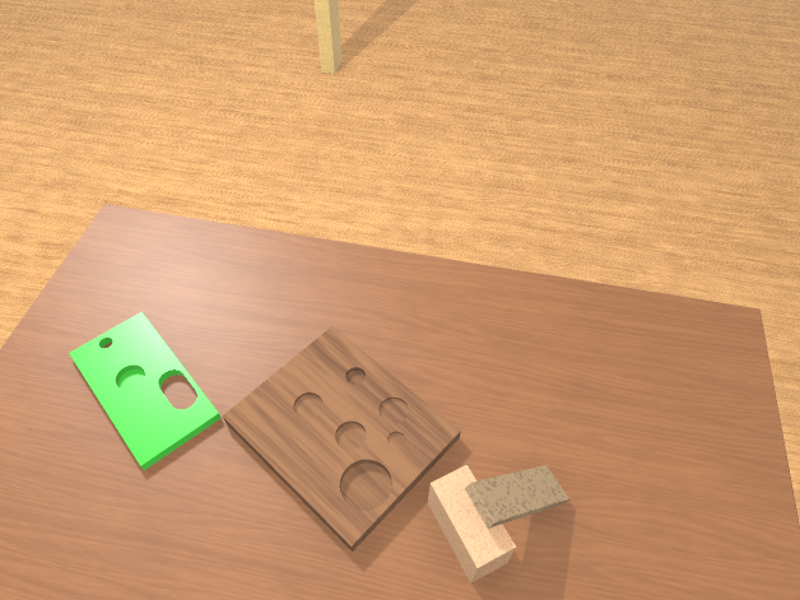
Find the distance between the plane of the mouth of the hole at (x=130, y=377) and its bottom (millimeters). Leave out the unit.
9
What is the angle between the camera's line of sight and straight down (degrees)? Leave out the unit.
38
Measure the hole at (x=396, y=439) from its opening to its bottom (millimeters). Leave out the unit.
3
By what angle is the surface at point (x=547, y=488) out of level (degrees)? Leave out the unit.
34
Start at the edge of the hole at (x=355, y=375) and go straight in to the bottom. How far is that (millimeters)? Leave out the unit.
7
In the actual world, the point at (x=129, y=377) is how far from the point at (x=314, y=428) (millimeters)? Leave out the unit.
233
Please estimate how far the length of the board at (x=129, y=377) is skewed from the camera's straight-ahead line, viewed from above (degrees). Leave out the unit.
42
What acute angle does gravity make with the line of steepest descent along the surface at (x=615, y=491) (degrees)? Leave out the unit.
90
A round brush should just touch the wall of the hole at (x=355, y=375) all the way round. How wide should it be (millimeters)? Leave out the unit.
23
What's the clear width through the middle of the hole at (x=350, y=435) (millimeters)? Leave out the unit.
33
